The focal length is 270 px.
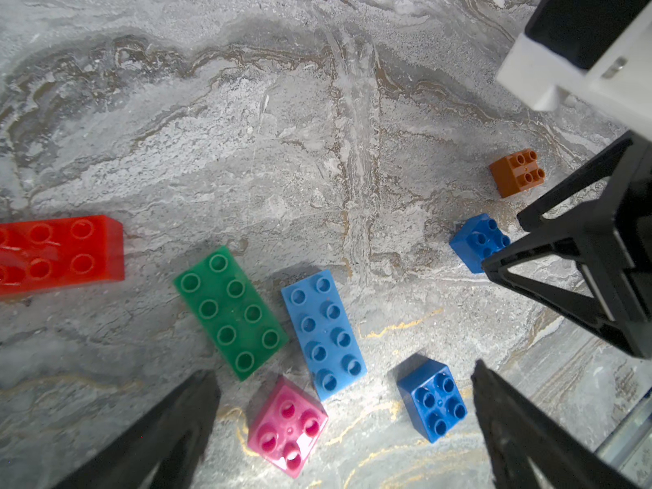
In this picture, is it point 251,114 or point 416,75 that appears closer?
point 251,114

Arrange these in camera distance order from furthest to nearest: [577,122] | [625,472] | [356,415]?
[577,122]
[625,472]
[356,415]

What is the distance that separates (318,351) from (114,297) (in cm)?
11.6

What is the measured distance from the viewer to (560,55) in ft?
0.350

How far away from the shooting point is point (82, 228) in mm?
147

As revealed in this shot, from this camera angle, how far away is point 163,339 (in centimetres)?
16.4

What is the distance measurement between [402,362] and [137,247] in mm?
181

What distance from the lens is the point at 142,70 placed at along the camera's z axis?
185mm

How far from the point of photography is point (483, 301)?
0.212m

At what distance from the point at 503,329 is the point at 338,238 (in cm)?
15.1

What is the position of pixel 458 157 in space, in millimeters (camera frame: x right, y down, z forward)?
(118, -72, 230)

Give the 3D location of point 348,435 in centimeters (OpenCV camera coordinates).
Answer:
(1.5, 11.2, 17.7)

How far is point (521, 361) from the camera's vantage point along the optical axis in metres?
0.211

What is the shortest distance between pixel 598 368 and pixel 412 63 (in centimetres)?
30.2

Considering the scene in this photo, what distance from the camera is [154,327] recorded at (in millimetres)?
164

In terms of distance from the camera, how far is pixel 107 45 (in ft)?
0.599

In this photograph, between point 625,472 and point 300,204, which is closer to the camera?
point 300,204

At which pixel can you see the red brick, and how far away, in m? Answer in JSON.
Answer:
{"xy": [40, 256], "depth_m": 0.143}
